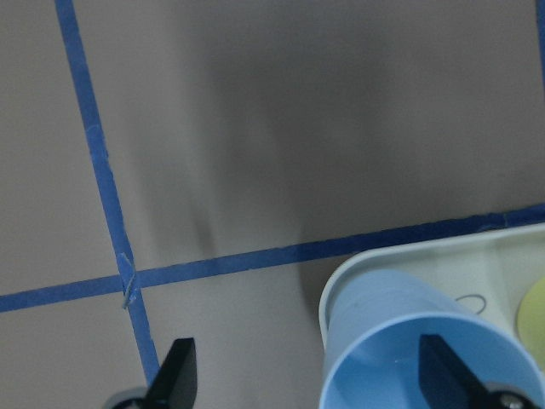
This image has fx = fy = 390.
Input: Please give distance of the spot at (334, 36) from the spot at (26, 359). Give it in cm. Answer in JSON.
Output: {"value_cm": 25.1}
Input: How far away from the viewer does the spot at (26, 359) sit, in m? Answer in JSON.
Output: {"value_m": 0.232}
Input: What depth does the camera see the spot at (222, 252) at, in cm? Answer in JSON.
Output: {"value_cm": 21.7}
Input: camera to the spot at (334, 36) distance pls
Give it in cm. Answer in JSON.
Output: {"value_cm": 19.8}
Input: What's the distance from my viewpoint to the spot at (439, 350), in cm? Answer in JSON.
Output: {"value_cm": 13.2}
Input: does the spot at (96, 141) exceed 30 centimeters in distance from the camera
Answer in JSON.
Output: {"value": false}
